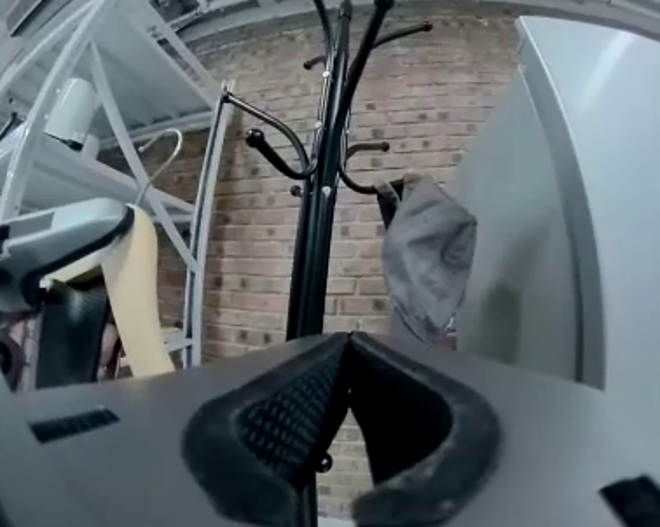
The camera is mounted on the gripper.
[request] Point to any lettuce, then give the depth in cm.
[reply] I'd need a view that shows the lettuce, and this one doesn't.
